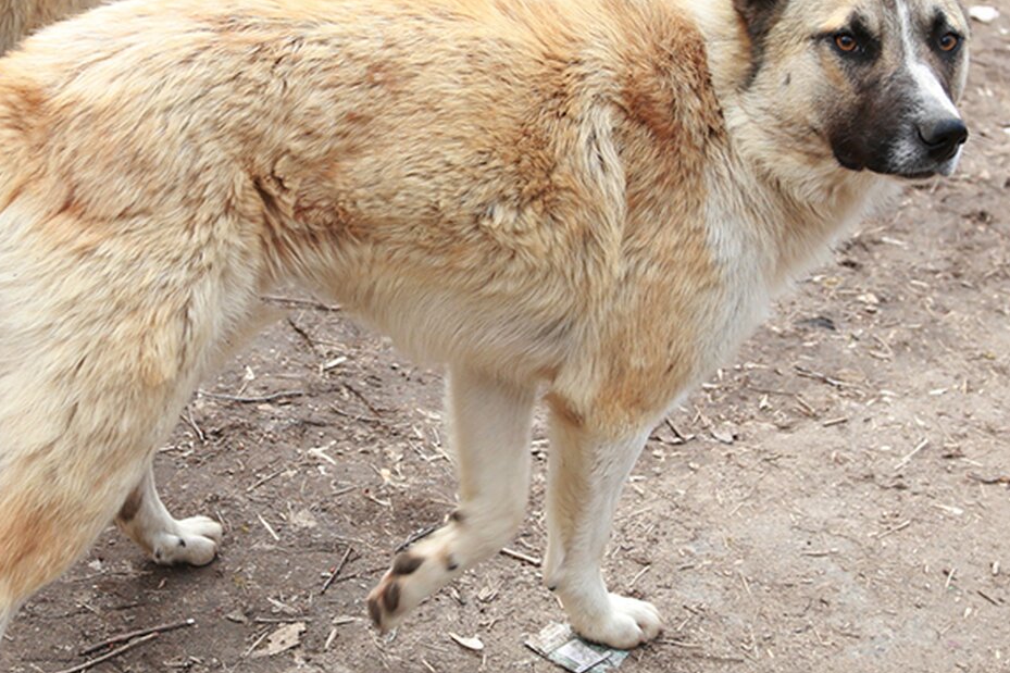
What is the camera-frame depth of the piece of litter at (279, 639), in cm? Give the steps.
Edge pixels: (252, 654), (306, 627)
Physical span parallel to the image plane ≈ 16.0 cm
Span in the image = √((306 - 252)² + (654 - 627)²) = 60 px
Focal length ≈ 1470 px
Distance = focal length · physical span / span in the image = 1470 · 16.0 / 60 = 392.0 cm
